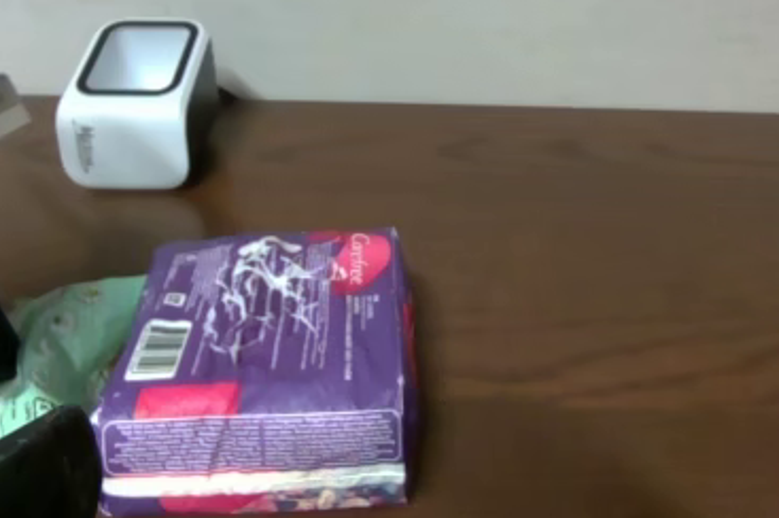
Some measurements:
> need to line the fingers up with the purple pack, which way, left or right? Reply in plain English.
Should be left.
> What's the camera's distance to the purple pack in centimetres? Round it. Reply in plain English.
It's 24 cm away.
